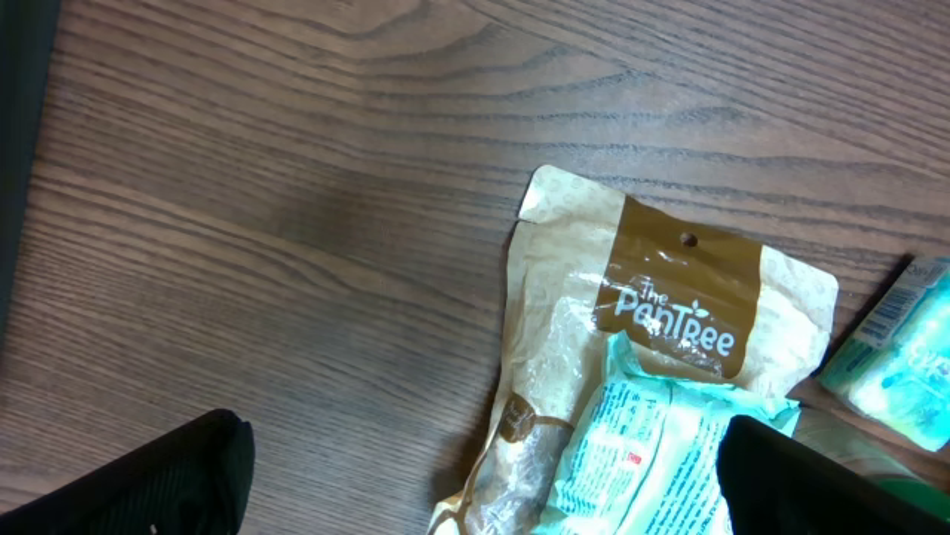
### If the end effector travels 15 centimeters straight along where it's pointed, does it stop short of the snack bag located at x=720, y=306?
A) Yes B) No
B) No

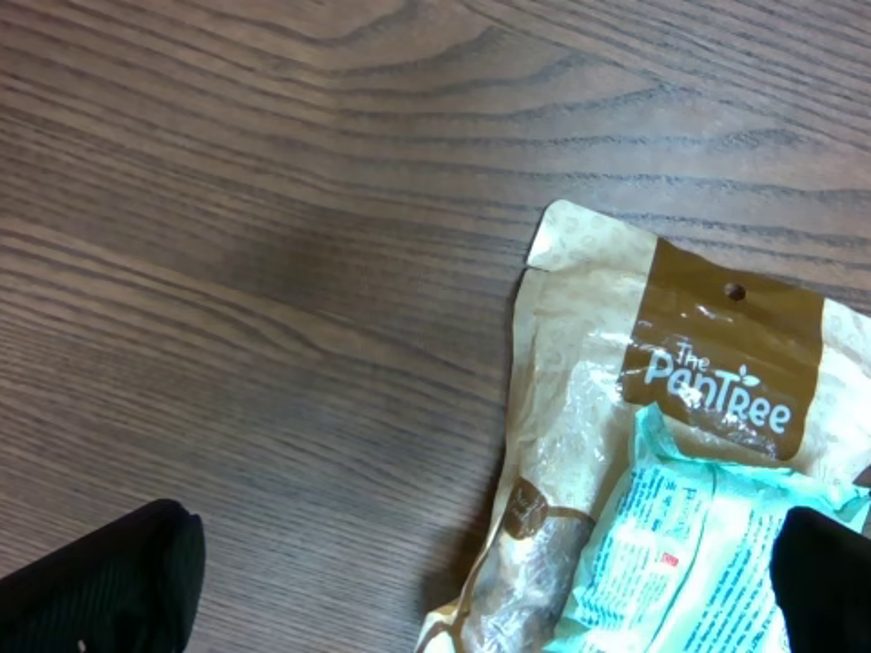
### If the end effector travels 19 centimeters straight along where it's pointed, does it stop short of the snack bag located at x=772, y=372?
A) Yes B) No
B) No

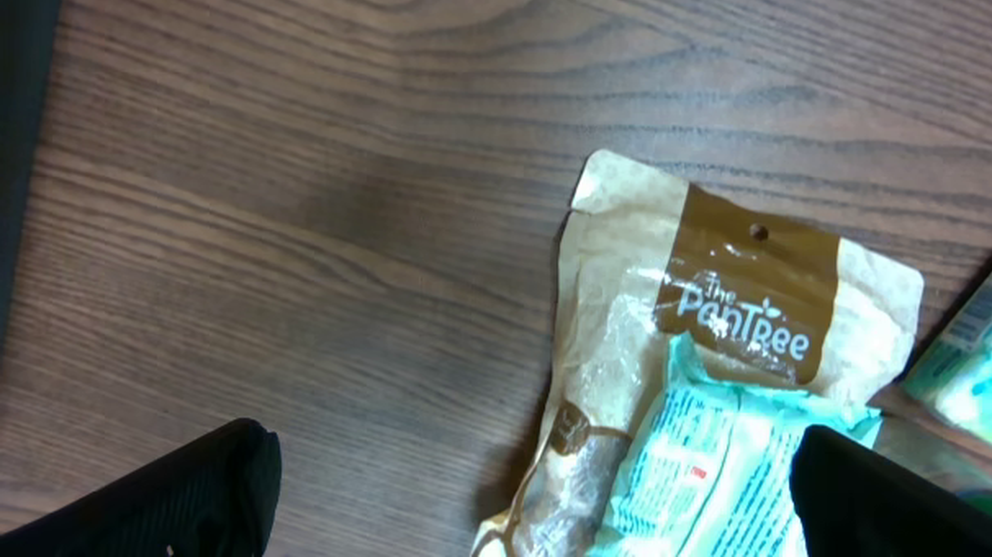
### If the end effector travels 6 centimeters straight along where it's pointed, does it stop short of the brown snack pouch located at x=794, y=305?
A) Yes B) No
A) Yes

